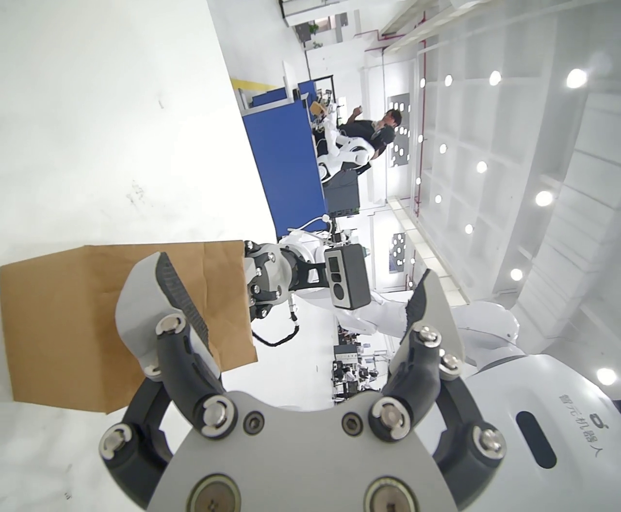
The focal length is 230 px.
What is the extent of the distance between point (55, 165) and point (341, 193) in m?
6.037

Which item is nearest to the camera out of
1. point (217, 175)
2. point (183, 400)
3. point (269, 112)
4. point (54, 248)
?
point (183, 400)

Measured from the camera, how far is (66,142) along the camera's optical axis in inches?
6.54

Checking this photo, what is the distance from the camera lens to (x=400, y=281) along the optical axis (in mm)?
6885

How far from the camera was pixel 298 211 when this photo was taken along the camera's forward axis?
1.169 metres

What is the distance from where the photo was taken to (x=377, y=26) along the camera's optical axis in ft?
18.224

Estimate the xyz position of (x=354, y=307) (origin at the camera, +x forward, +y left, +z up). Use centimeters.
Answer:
(23.8, -5.3, -4.7)

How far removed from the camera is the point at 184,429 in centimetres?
24.9

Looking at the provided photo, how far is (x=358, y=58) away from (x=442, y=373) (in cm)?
807.9

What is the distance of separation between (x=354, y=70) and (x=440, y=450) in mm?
7996

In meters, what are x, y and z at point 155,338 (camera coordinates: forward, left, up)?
(0.077, 0.050, -0.026)

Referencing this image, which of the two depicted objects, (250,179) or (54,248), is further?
(250,179)

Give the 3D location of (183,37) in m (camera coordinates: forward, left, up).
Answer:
(0.332, 0.183, 0.348)

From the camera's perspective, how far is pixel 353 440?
0.054 meters

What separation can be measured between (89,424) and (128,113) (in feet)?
0.935

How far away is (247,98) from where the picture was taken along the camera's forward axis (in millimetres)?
2639

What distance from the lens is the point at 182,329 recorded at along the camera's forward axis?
0.077 m

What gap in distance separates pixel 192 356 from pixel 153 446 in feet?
0.096

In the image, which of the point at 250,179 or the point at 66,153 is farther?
the point at 250,179

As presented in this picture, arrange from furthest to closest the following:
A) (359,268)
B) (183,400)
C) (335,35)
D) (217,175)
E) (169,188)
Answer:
(335,35) > (217,175) > (169,188) > (359,268) > (183,400)

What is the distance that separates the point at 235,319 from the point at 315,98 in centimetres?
290.3

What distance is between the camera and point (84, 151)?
18.0 cm

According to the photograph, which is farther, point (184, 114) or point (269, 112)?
point (269, 112)
